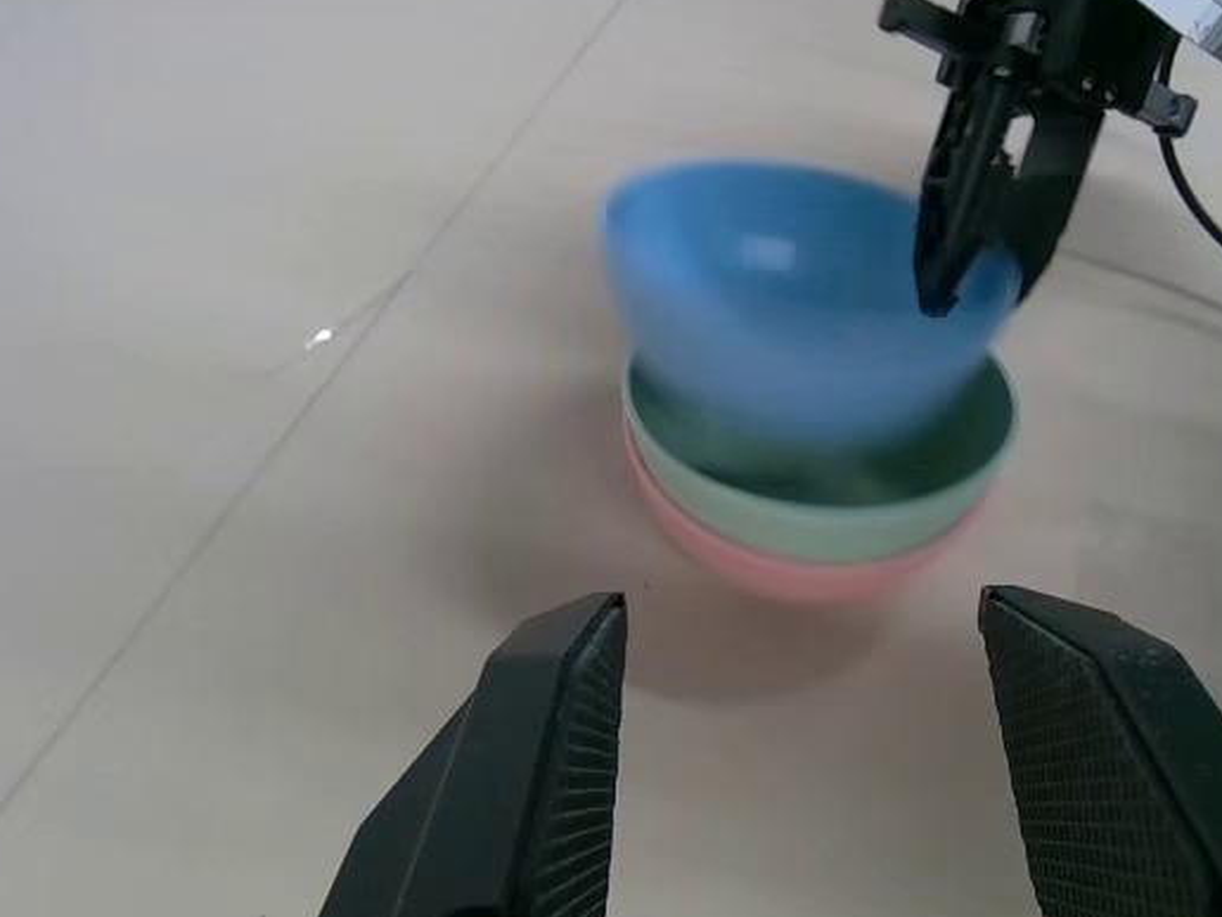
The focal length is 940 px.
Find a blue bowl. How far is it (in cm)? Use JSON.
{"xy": [763, 276], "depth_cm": 34.0}
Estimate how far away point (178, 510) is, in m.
0.35
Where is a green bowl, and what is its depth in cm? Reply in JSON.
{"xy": [759, 501], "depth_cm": 26.3}
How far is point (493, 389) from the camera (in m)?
0.39
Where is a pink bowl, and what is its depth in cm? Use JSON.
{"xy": [775, 576], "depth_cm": 28.6}
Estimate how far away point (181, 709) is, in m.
0.30
